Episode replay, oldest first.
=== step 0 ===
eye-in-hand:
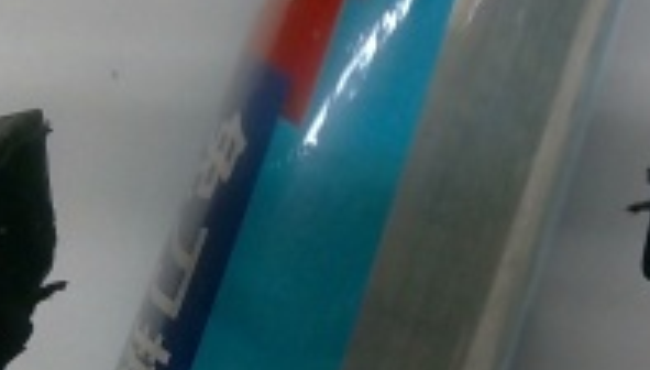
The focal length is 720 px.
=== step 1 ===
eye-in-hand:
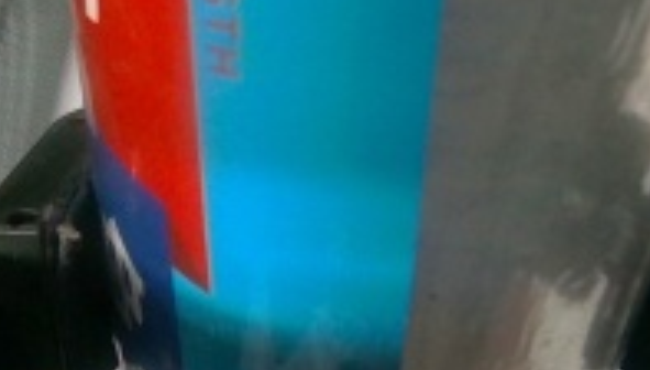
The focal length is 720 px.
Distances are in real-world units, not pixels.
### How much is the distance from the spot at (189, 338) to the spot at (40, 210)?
0.02 m

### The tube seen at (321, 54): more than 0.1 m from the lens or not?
no

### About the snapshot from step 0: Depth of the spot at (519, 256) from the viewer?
0.11 m

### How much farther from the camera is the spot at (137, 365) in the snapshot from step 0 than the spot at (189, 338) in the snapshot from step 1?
0.04 m

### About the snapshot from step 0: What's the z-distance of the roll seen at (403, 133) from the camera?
0.10 m

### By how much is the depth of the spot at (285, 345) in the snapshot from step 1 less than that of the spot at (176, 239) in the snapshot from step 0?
0.05 m

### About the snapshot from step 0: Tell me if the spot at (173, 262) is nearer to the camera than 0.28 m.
yes

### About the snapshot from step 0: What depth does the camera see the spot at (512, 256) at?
0.11 m

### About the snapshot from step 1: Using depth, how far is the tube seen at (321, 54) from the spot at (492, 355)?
0.03 m

